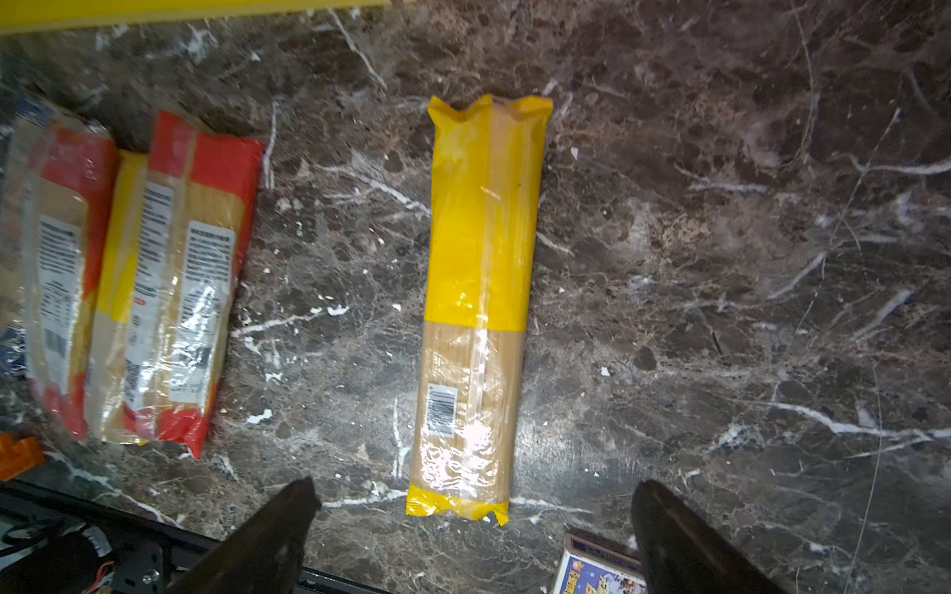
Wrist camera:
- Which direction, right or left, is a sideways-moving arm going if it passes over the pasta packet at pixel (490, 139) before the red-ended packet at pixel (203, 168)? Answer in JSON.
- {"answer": "left"}
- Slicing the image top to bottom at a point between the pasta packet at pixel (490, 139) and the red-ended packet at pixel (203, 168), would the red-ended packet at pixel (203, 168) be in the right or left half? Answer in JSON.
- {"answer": "left"}
